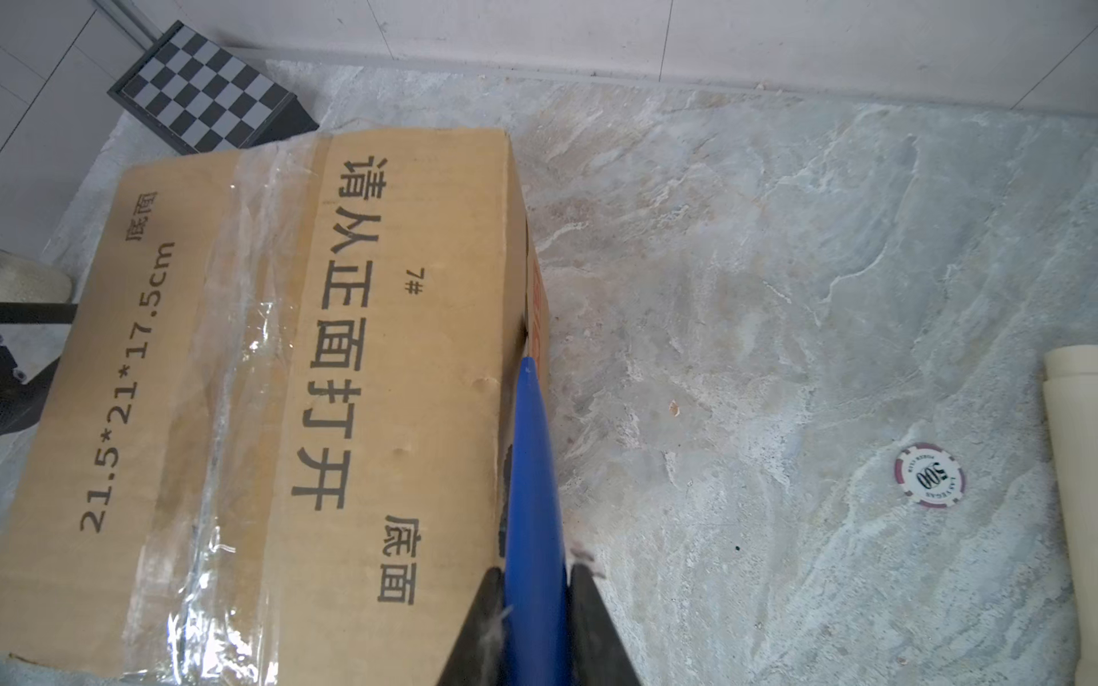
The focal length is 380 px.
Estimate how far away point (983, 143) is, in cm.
32.4
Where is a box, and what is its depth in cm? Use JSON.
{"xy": [253, 522], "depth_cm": 13.9}
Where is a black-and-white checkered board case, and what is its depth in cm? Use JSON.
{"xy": [211, 106], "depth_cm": 44.1}
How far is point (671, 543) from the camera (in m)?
0.286
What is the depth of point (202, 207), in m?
0.178
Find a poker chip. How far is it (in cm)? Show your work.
Position in the image: (928, 470)
Endpoints: (914, 499), (946, 452)
Apparent size = sqrt((946 - 914)^2 + (499 - 452)^2) = 57 px
True size: about 3.9 cm
Distance from the camera = focal length * true size / apparent size = 380 * 3.9 / 57 = 26.0 cm
